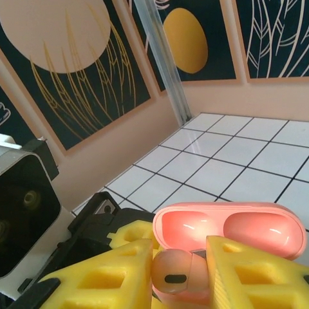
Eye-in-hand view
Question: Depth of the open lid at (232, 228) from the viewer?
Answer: approx. 0.097 m

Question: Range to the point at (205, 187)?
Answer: approx. 0.523 m

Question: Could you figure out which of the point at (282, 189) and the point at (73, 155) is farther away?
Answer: the point at (73, 155)

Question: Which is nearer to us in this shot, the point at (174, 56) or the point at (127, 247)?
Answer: the point at (127, 247)

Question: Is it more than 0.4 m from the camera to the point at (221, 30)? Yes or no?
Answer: yes

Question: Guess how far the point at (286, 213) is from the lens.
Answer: approx. 0.084 m

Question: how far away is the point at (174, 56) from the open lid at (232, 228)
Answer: approx. 0.767 m

